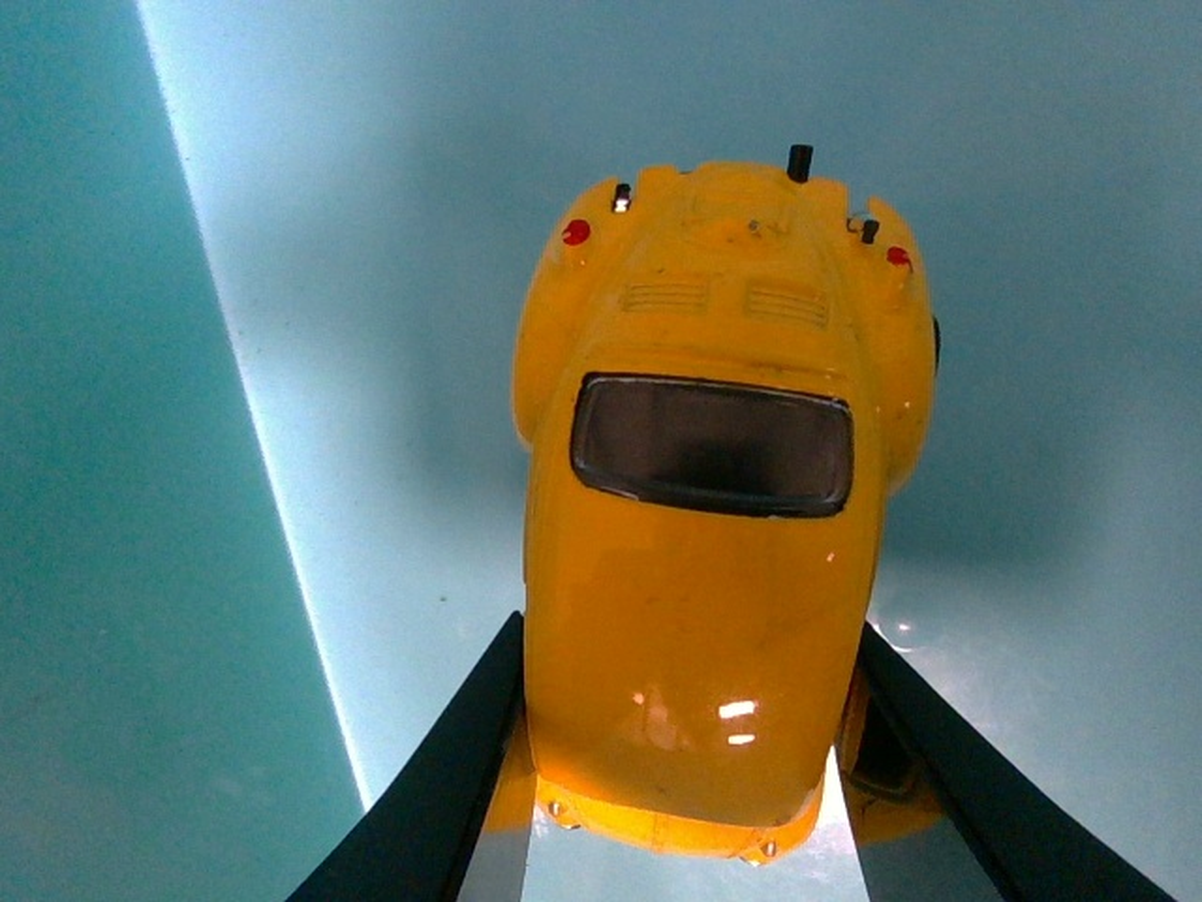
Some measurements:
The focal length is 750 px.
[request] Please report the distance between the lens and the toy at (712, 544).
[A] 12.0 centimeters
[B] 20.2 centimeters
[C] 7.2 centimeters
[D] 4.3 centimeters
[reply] C
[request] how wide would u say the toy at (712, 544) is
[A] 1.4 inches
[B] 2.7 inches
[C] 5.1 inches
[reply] A
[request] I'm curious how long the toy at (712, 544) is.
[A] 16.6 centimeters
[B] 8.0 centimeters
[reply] B
